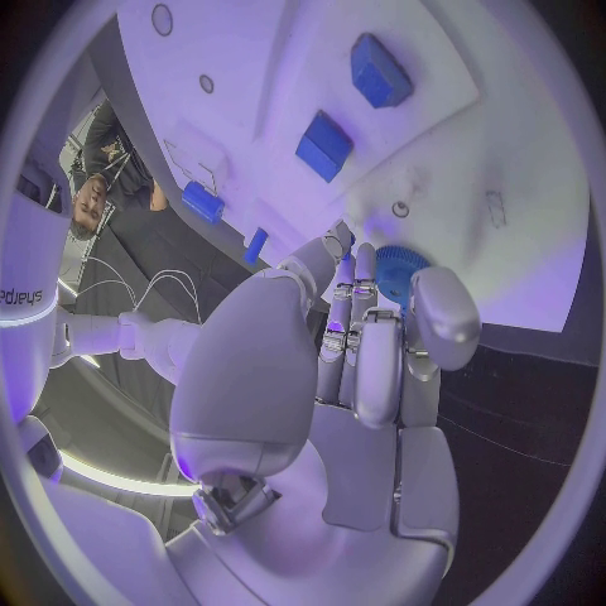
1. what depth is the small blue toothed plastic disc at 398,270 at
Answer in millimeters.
111 mm
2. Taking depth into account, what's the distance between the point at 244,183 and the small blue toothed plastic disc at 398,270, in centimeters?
16.2 cm
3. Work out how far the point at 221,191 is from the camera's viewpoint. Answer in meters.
0.201 m
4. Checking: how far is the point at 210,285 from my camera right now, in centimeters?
115.2 cm
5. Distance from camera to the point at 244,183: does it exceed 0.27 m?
No
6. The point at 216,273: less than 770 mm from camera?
No
